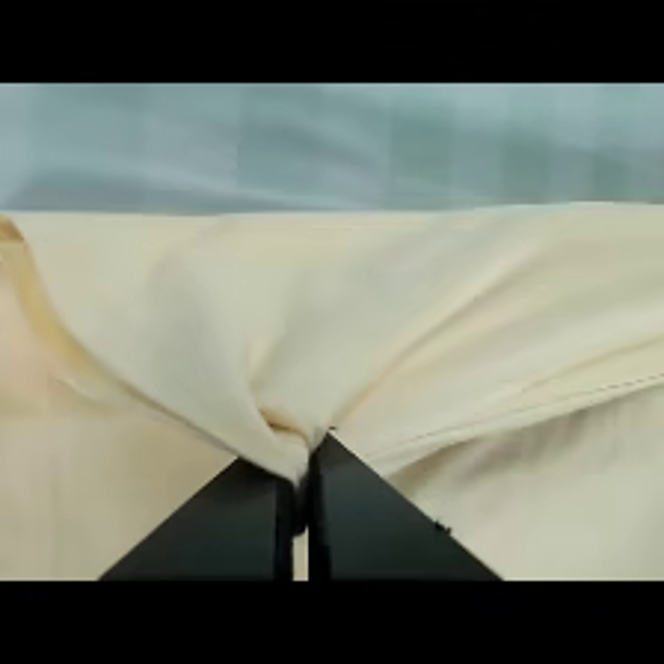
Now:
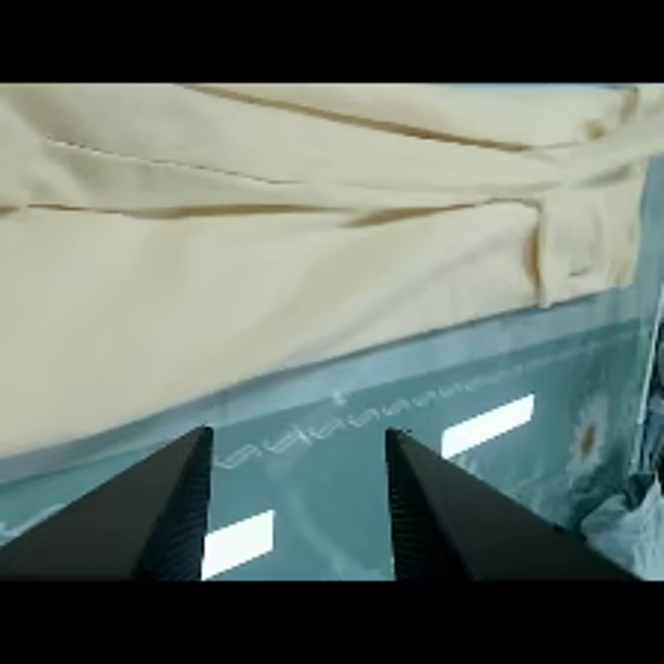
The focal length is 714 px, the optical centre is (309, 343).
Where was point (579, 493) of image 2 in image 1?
out of view
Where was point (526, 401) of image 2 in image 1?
out of view
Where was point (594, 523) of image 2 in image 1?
out of view
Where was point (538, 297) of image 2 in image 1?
out of view
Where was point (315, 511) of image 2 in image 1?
out of view
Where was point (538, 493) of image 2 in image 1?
out of view
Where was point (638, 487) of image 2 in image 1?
out of view
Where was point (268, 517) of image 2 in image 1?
out of view
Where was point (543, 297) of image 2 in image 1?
out of view
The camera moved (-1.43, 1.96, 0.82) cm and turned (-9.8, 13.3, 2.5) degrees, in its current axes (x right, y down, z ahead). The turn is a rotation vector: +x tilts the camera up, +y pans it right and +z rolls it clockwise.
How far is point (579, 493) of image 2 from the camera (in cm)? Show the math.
Same point in image 1: out of view, so can't triangulate
Estimated depth ≈ 78.8 cm
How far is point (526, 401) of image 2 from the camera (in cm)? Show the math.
Same point in image 1: out of view, so can't triangulate
Estimated depth ≈ 61.7 cm
